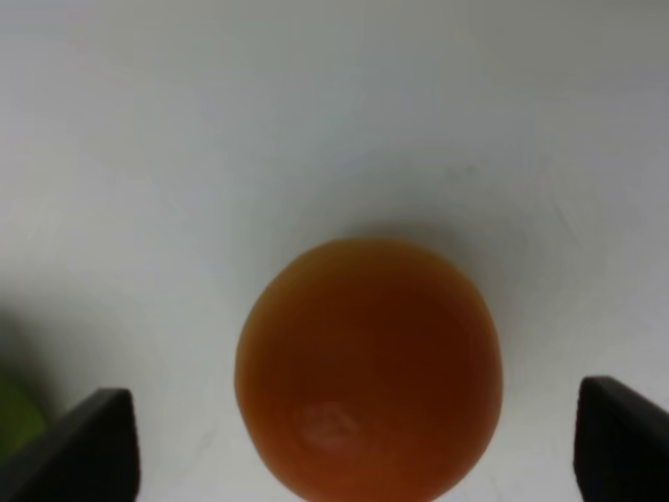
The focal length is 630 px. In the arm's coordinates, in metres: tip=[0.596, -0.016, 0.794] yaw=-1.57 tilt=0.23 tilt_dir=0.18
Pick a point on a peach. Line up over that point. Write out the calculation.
Peach: at (368, 366)
Going straight down, the gripper lands at: (358, 377)
Error right in the picture ~ 0.003 m
Error up in the picture ~ 0.002 m
Picture right, in the arm's axes = (cos(yaw), sin(yaw)) = (cos(-1.57), sin(-1.57)) = (0.001, -1.000)
Picture up, in the arm's axes = (-sin(yaw), cos(yaw)) = (1.000, 0.001)
Move = error right * picture right + error up * picture up = 0.003 * (0.001, -1.000) + 0.002 * (1.000, 0.001) = (0.002, -0.003) m
Goal = tip + move = (0.596, -0.016) + (0.002, -0.003) = (0.598, -0.019) m
Length of the move = sqrt(0.002**2 + (-0.003)**2) = 0.004 m
Lined up before the move (within 0.02 m)? 0.004 < 0.02, so yes
